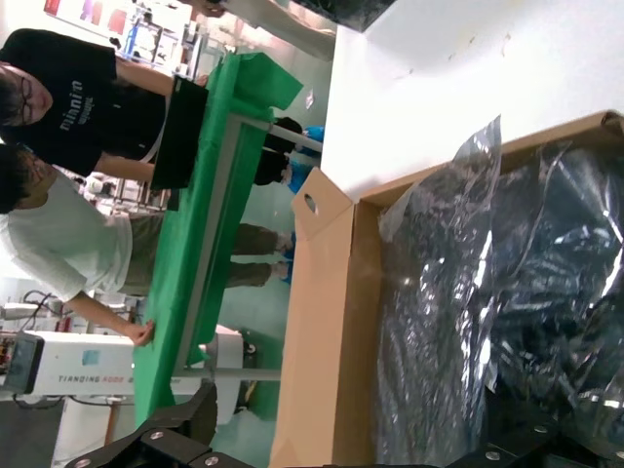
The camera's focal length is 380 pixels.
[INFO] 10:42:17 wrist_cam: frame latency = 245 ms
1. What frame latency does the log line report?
The log line reports a frame latency of 245 ms.
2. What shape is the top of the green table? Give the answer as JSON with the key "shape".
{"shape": "rectangular"}
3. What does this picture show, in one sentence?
It is a sideways view of a lab-like room, with an open cardboard box holding clear plastic wrapping in front and two people at a green table behind it.
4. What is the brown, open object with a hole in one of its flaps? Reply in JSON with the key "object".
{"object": "cardboard box"}
5. Checking: how far is the box wall at x=327, y=323 from my camera right now? A rough figure will do. Reply in plain English.
Estimated at 0.33 m.
